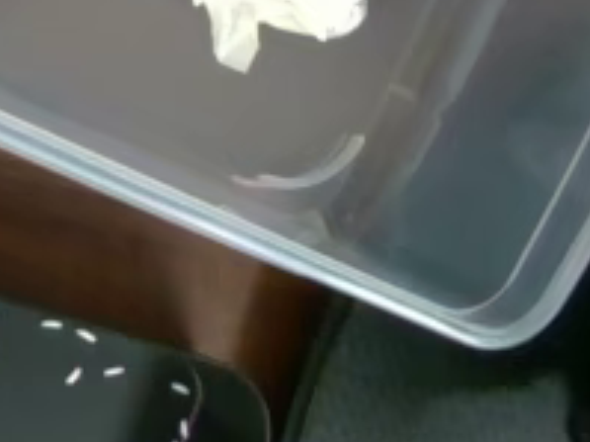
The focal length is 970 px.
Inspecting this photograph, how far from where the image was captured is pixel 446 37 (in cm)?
34.0

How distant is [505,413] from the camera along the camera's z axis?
0.38 metres

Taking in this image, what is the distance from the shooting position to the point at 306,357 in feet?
1.09

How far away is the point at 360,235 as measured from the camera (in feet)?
1.08

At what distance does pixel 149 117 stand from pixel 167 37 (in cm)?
2.6

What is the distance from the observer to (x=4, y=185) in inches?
11.75

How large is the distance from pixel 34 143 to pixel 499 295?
4.82 inches

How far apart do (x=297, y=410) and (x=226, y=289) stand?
4.9 cm

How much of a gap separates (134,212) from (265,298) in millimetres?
56

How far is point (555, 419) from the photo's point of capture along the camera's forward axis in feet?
1.28

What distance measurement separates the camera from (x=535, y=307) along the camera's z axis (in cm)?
24.8

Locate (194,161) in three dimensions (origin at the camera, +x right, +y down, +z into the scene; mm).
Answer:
(-34, -19, 316)

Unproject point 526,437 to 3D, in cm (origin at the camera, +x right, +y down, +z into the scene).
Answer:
(8.7, 8.4, 38.6)

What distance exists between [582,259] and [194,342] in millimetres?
135

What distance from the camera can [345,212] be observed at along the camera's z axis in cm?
33.3

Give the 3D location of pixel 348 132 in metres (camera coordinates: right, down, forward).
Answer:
(0.016, -0.029, 0.334)

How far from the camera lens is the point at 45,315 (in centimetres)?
30.5
